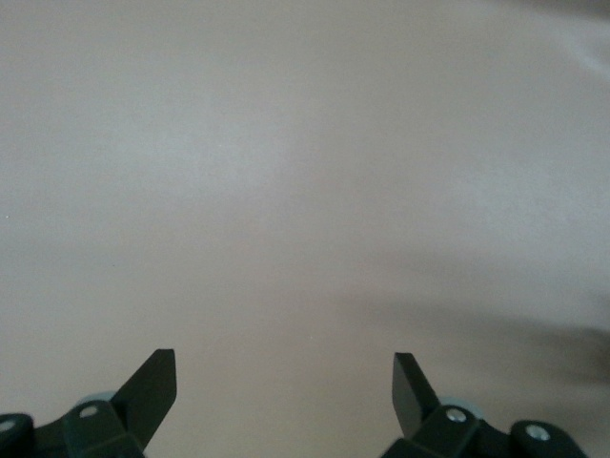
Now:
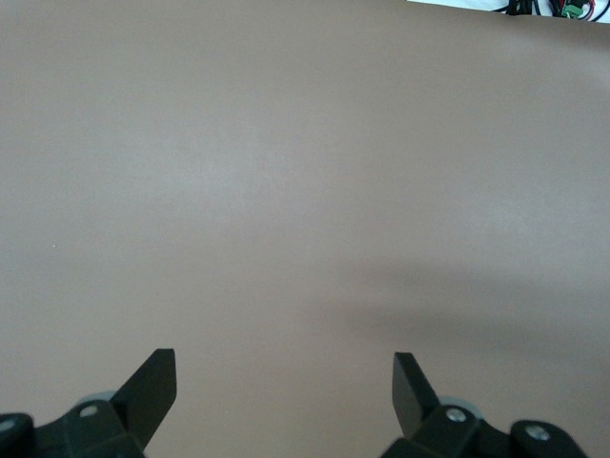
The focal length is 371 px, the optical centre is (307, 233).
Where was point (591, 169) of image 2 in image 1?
[551, 138]
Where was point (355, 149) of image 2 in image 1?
[311, 117]
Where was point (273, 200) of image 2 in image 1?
[227, 170]
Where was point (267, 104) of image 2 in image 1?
[220, 70]
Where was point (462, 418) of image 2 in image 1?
on the gripper
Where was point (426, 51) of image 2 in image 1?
[384, 13]
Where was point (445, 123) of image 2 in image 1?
[403, 90]
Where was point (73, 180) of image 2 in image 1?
[23, 150]
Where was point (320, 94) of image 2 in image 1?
[275, 60]
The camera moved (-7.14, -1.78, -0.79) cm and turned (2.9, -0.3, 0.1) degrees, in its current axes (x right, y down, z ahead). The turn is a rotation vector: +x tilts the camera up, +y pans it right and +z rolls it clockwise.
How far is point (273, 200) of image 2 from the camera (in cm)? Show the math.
Match in image 1: (227, 170)
Lens distortion: small
Corrected for the turn = (227, 170) rotated by (-2.9, 0.3, -0.1) degrees = (230, 189)
Parallax in x = 230 - 273 = -43 px
Pixels from centre = 230 - 307 = -77 px
Depth = (focal length * move right - pixels from centre * move ahead) / parallax = (371 * (-7.14) - (-77) * (-0.79)) / (-43) = (-2648.94 - 60.83) / (-43) = -2709.77 / (-43) = 63.0 cm
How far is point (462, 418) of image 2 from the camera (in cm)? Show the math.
Match in image 1: it moves with the camera, so can't triangulate
Depth by eye ≈ 10.3 cm
